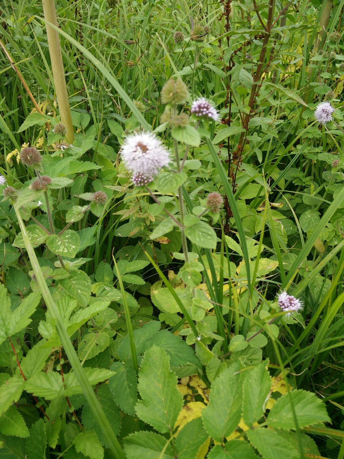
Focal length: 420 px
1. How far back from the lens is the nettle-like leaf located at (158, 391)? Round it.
30 cm.
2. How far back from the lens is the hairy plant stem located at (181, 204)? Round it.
30 cm.
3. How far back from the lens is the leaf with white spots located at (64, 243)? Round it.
32 cm.
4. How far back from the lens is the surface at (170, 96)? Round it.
27 cm.
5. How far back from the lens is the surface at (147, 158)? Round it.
27 cm.
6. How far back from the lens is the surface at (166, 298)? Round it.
40 cm.
